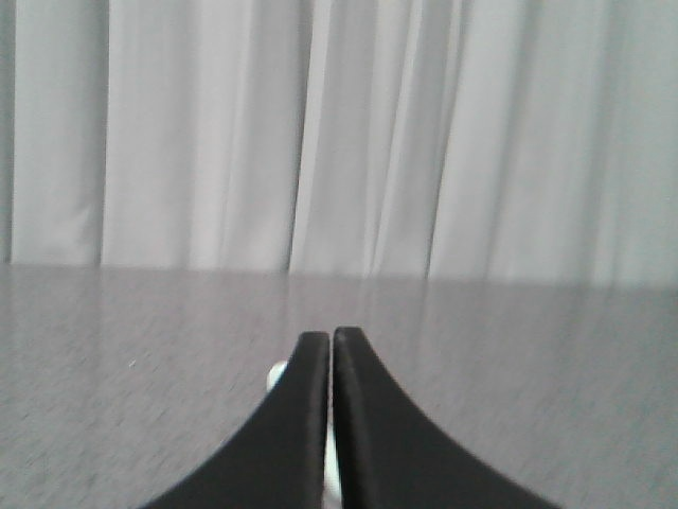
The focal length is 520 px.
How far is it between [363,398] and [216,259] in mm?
731

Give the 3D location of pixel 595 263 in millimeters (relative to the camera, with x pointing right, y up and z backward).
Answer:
(464, -53, -912)

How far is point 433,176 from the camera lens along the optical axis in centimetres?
83.4

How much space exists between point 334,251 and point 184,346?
13.91 inches

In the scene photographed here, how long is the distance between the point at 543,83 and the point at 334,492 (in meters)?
0.738

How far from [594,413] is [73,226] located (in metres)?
0.679

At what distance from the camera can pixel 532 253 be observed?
2.920ft

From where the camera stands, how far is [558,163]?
86.9cm

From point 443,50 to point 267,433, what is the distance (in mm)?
803

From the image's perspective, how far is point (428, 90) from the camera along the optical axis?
803 mm

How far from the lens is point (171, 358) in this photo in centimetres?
48.9

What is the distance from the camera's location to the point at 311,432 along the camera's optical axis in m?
0.077

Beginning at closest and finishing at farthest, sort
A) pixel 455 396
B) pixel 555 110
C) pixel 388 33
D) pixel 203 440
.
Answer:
pixel 203 440 → pixel 455 396 → pixel 388 33 → pixel 555 110

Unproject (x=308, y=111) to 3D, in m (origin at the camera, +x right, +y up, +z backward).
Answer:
(-0.026, 0.177, -0.769)

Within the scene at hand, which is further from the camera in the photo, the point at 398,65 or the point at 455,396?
the point at 398,65

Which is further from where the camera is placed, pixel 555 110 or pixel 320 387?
pixel 555 110

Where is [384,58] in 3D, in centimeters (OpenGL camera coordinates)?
(8.6, 26.0, -78.8)

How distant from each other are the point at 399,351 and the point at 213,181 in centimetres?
38.8

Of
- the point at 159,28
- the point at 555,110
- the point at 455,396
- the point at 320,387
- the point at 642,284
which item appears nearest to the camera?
the point at 320,387

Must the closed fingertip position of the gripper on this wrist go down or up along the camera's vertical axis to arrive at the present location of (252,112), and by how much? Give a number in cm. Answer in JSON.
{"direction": "up", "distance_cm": 20.2}

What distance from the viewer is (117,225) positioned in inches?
29.85

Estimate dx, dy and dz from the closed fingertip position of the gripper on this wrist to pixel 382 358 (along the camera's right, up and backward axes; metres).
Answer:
(0.057, -0.098, -0.411)

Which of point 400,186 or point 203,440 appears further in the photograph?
point 400,186

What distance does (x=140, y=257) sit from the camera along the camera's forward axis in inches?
30.51

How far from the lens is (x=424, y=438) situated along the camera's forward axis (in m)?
0.075

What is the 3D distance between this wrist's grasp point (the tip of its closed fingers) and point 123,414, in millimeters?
331

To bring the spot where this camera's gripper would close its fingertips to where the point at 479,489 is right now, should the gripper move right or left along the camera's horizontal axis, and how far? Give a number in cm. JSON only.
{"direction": "right", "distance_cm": 1.8}
